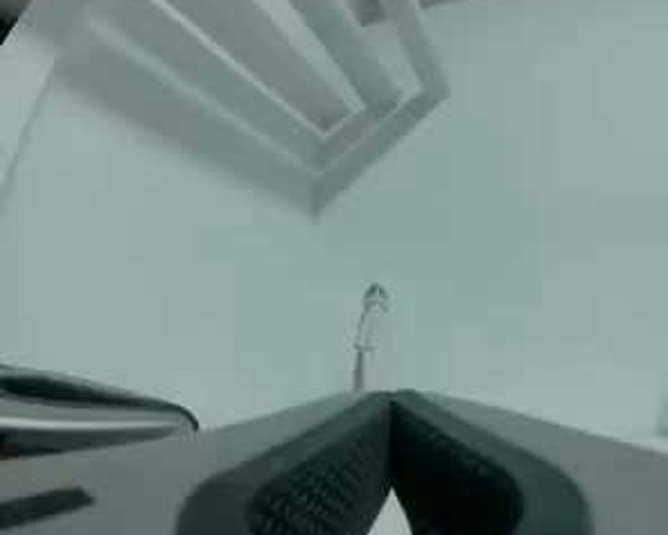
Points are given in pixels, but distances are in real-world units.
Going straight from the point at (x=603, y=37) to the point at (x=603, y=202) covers 615 millimeters.
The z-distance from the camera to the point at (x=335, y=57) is 939 millimeters.
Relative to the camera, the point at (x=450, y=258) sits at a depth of 966 millimeters.
